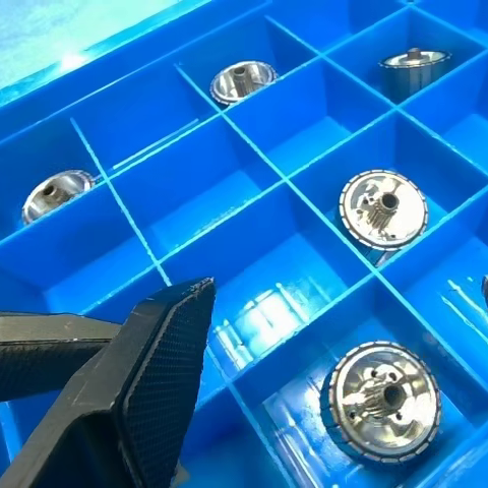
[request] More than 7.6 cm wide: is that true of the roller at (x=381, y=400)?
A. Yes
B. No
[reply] B. No
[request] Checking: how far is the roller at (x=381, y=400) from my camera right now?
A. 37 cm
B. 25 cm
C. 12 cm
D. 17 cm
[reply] C. 12 cm
